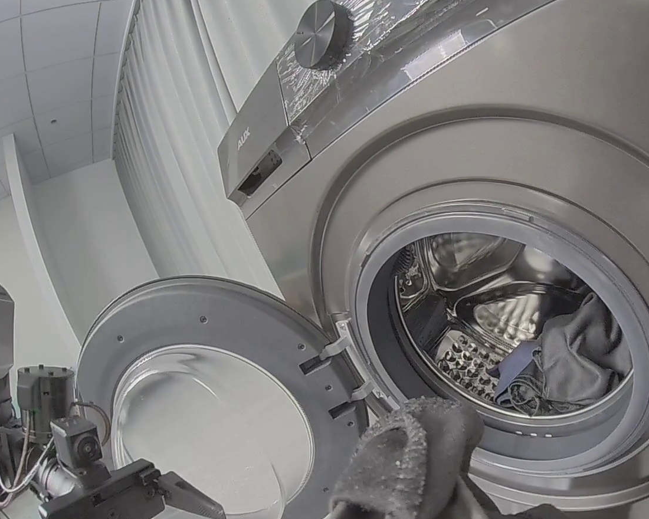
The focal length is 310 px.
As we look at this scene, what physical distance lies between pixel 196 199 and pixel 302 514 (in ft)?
6.319

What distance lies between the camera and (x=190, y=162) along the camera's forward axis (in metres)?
1.852

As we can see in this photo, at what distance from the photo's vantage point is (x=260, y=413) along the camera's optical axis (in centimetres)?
39.2

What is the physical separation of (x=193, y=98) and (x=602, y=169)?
73.47 inches

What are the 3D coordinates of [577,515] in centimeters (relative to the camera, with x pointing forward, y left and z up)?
(20.9, -28.2, -31.2)

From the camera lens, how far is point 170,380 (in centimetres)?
38.7

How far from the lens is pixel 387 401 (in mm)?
409

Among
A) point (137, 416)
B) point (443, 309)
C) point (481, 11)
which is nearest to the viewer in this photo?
point (481, 11)

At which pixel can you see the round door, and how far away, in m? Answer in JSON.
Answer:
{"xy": [213, 392], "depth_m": 0.390}

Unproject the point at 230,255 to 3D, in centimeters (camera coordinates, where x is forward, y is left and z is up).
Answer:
(185.6, 56.0, 2.8)

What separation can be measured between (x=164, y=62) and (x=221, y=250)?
1.278 m

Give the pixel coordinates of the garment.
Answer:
[413,456]

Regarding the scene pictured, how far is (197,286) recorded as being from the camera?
0.395 m

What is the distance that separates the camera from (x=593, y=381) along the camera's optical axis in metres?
0.256

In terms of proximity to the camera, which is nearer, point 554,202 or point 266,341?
point 554,202

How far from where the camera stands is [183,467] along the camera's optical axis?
1.291ft

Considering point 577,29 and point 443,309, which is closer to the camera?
point 577,29

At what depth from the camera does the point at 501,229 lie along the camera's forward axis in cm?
19.2

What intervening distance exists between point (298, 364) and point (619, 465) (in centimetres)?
38.3
